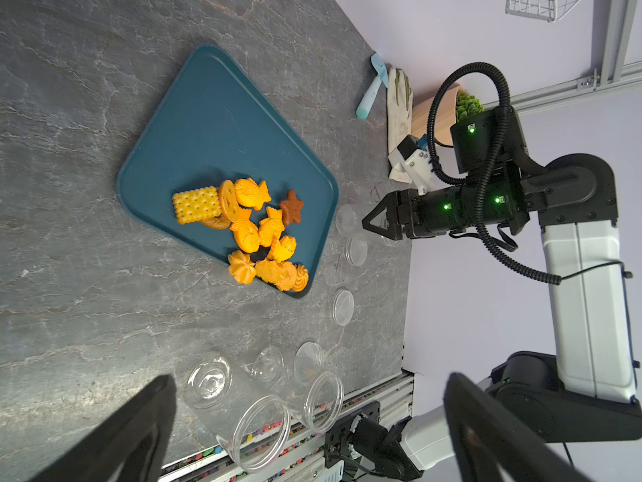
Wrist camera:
Pixel x=602, y=262 is at a depth of 27.6 cm.
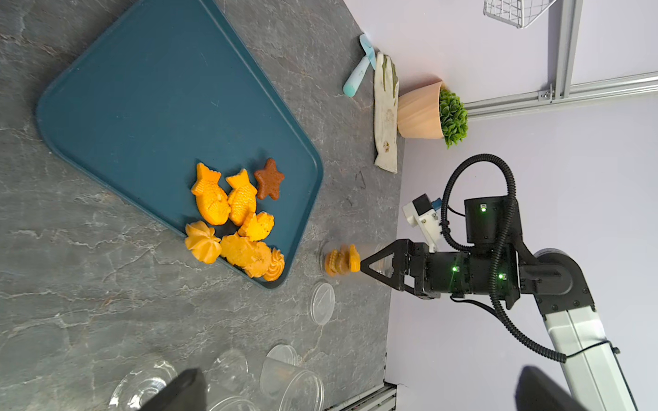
Pixel x=251, y=60 is at a depth of 39.7 cm.
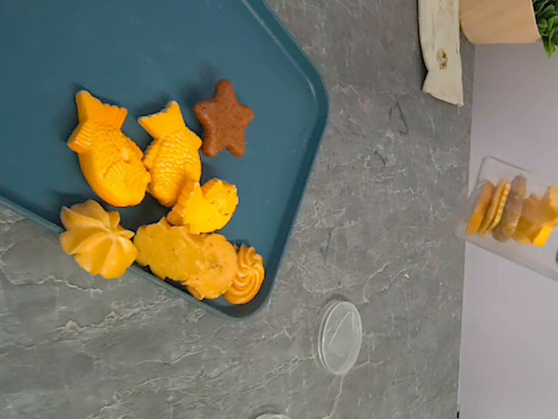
Pixel x=195, y=385 is at a depth of 39.1 cm.
